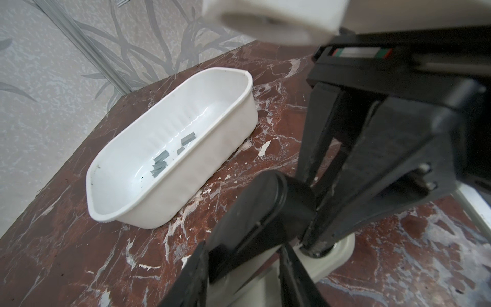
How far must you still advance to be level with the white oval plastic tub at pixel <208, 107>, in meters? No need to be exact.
Approximately 0.28 m

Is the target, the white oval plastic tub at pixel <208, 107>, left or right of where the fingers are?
Left

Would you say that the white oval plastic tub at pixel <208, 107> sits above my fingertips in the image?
Yes

